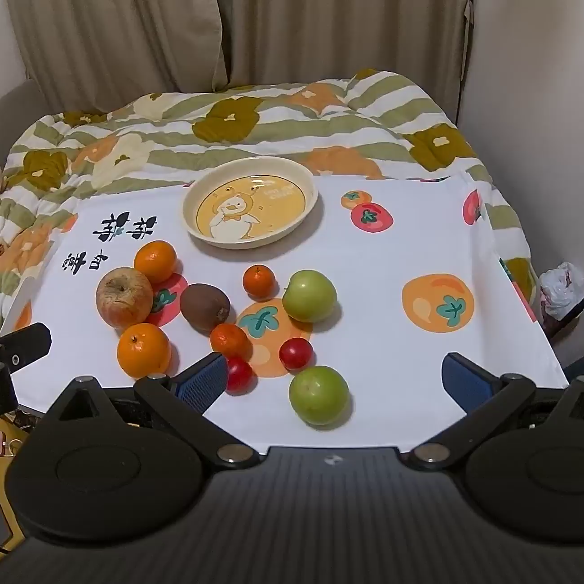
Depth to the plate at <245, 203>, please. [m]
0.482 m
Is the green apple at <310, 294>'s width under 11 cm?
yes
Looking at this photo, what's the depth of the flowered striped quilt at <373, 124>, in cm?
92.0 cm
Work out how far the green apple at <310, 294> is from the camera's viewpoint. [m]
0.332 m
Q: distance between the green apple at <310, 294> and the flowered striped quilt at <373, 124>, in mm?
769 mm
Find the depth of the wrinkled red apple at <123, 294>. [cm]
31.5 cm
